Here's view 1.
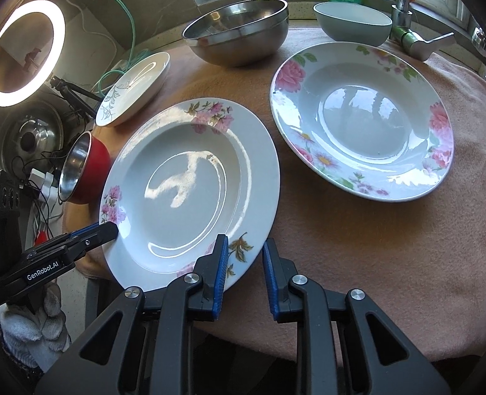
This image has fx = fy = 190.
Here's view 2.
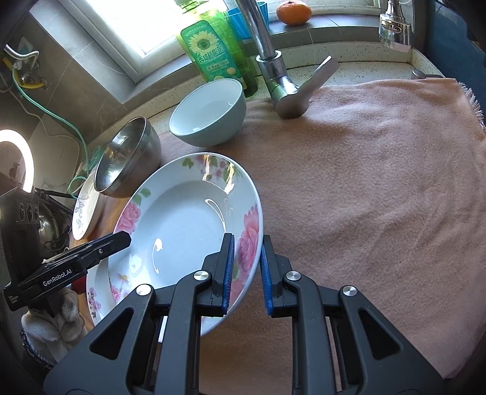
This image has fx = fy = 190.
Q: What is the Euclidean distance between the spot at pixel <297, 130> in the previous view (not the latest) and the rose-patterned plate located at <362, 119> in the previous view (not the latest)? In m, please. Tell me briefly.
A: About 0.072 m.
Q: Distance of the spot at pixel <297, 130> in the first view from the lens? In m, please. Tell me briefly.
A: Estimated at 0.137 m.
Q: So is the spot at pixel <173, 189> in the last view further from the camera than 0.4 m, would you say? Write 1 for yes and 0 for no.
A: 0
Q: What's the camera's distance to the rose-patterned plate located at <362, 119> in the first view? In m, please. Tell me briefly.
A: 0.144 m.
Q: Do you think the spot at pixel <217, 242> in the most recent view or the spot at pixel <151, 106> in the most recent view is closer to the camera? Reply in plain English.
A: Closer: the spot at pixel <217, 242> in the most recent view
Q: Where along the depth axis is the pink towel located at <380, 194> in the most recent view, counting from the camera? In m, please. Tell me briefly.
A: 0.151 m or so.
